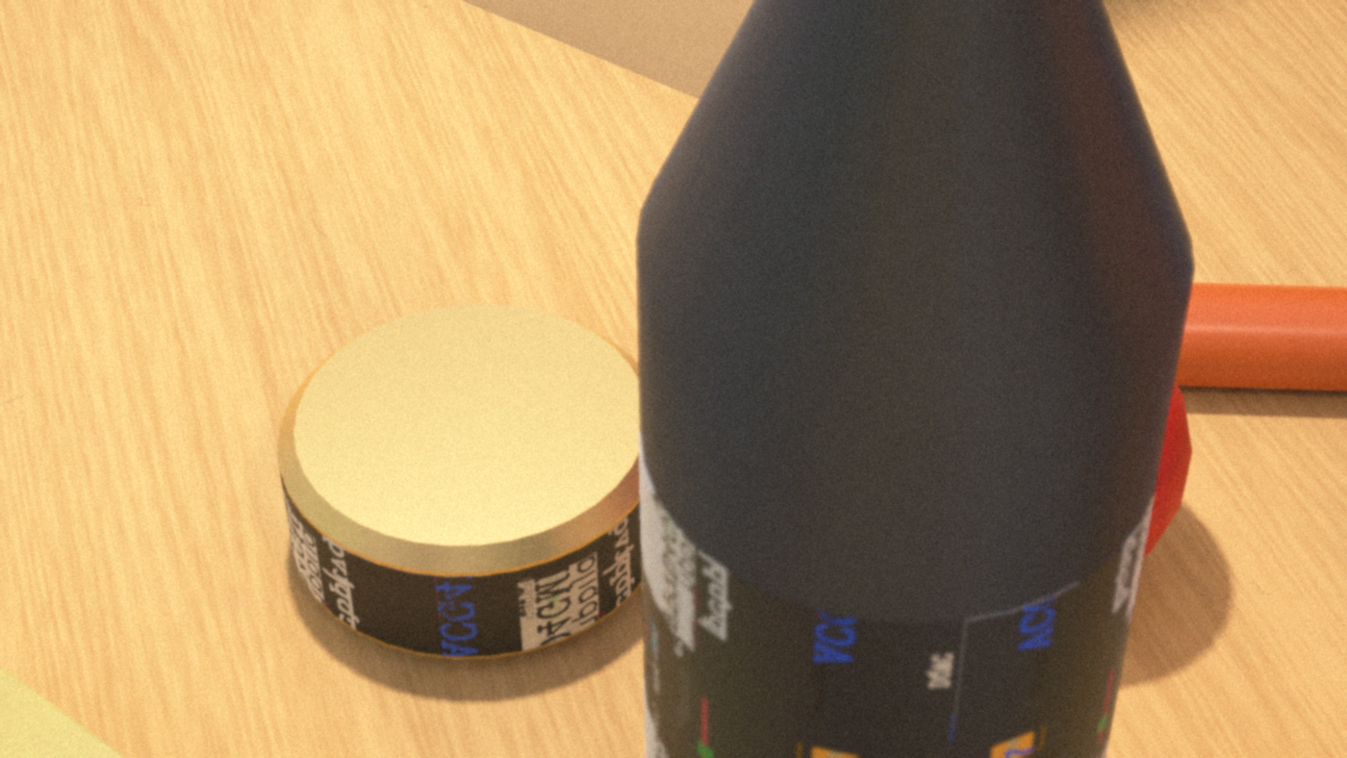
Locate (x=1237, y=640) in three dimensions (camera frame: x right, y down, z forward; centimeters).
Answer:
(12.3, 5.7, 51.9)

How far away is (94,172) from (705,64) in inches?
6.64

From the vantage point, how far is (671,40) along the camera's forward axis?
66.2 cm

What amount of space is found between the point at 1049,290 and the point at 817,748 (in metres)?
0.08

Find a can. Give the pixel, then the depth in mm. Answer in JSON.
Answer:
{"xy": [467, 481], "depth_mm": 506}

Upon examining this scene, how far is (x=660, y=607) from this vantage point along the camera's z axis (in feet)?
1.16

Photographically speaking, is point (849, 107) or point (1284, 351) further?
point (1284, 351)

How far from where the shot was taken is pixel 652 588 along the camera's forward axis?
1.169ft

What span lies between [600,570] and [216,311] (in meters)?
0.15

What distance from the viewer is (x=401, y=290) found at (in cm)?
60.7

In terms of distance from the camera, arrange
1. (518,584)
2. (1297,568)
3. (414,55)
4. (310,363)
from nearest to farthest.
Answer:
1. (518,584)
2. (1297,568)
3. (310,363)
4. (414,55)

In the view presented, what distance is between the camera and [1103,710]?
14.23 inches

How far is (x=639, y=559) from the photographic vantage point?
0.52 metres

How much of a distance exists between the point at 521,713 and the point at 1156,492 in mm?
141

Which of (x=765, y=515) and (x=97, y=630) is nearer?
(x=765, y=515)

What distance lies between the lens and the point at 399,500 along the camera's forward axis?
0.50 meters

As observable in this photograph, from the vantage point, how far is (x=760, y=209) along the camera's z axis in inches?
11.74

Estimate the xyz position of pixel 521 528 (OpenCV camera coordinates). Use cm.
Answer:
(-3.2, 3.1, 49.6)
